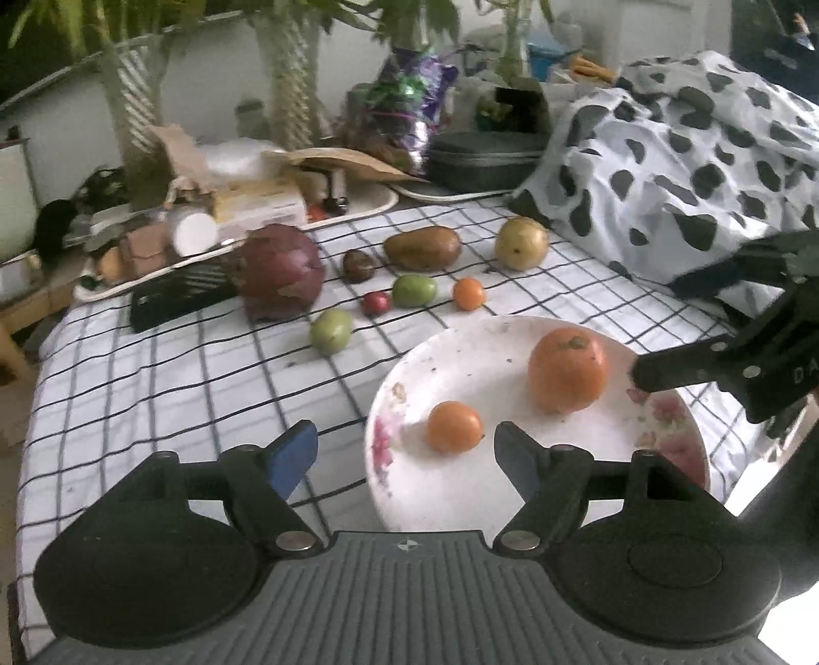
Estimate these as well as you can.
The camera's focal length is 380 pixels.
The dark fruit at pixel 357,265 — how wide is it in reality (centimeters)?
Approx. 3.3 cm
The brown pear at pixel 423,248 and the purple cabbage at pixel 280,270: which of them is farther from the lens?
The brown pear
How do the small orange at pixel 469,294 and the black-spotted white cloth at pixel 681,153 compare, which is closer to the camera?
The small orange
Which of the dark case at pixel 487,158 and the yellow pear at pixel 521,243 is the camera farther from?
The dark case
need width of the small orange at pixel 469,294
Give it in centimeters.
Approx. 2.8 cm
